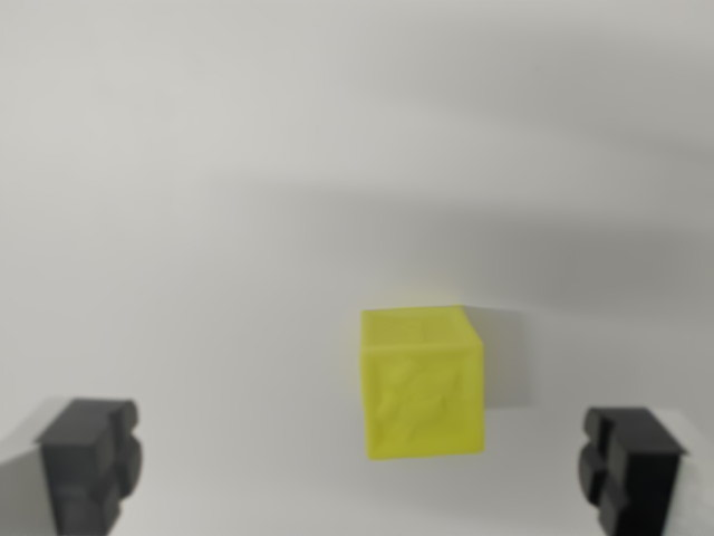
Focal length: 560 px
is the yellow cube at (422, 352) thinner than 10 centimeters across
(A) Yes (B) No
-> (A)
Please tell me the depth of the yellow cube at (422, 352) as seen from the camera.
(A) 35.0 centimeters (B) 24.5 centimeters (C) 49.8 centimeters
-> (B)
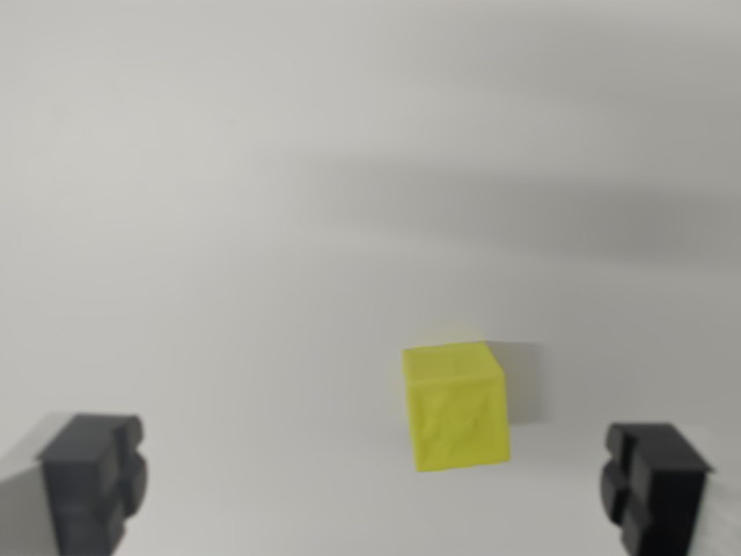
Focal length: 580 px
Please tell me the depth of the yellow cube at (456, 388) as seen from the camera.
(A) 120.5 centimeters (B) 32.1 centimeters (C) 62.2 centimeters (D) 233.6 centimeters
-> (B)
